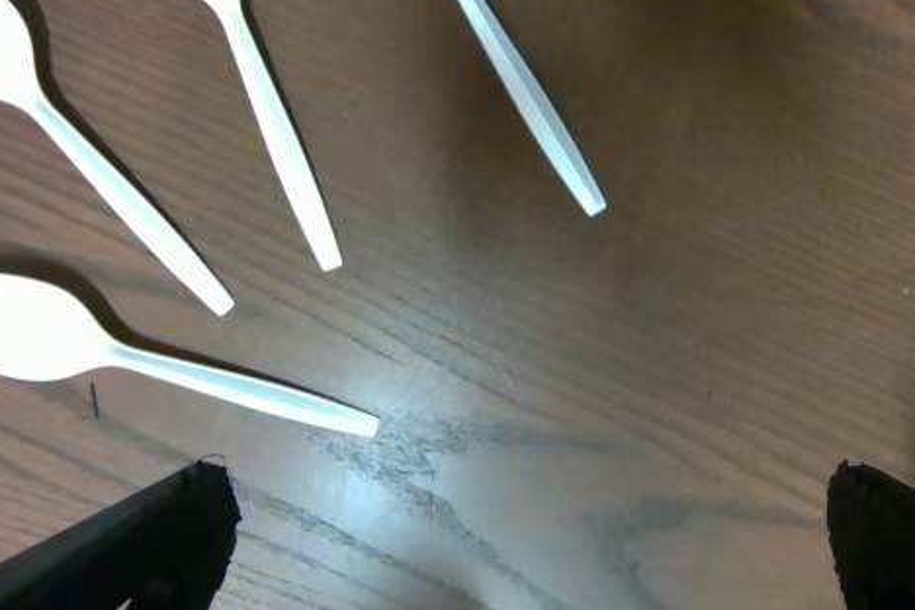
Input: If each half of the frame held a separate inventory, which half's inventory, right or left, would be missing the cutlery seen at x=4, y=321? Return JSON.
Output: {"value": "right"}
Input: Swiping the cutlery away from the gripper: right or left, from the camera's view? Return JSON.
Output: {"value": "left"}
